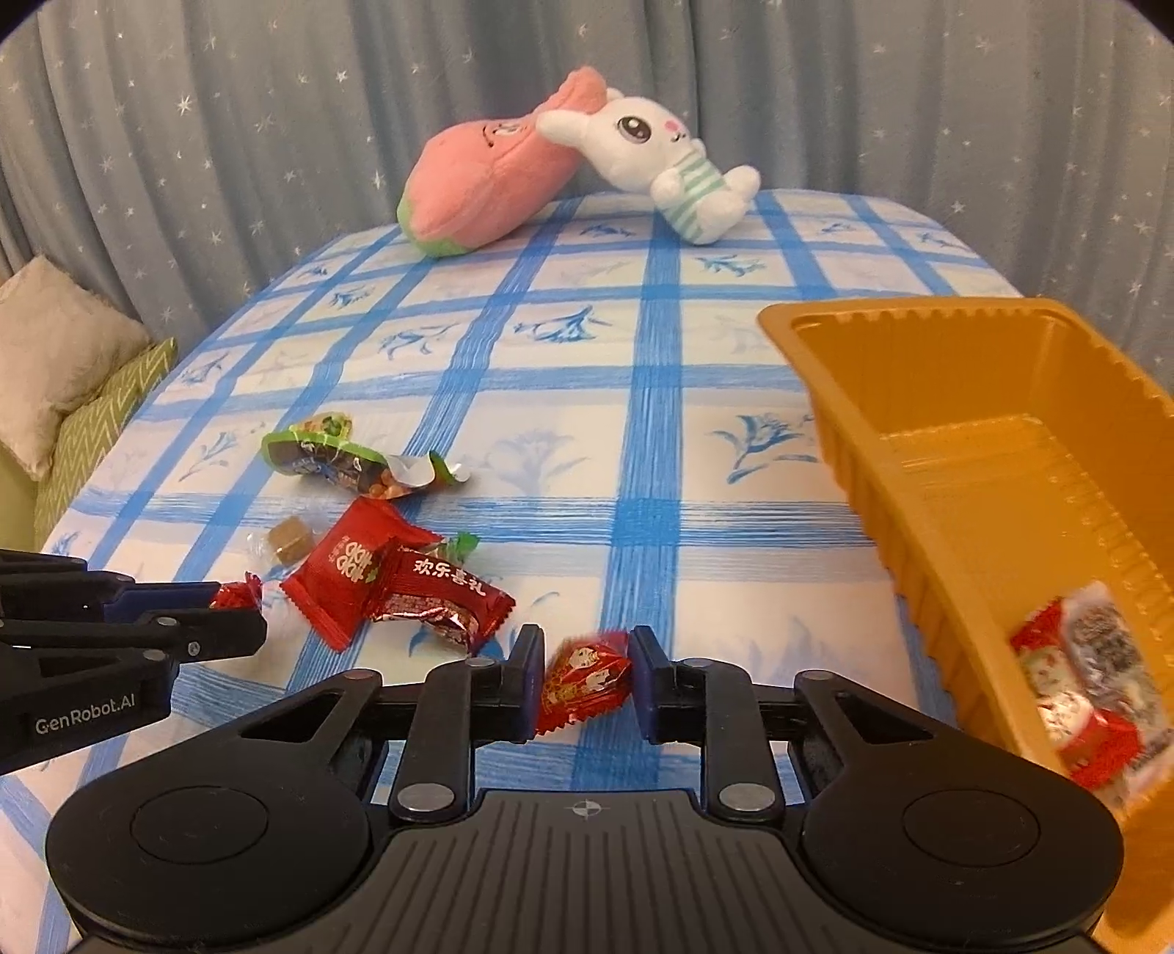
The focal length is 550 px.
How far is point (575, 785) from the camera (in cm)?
15.8
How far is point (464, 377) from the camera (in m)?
0.330
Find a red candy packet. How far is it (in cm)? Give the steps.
Position in the image: (584, 672)
Opposite edges: (573, 639), (589, 719)
Apparent size = √((589 − 573)² + (719 − 639)²) = 82 px
Actual size ≈ 2.1 cm
Distance = focal length × actual size ÷ apparent size = 550 × 2.1 ÷ 82 = 14.1 cm
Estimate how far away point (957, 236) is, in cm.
59.3
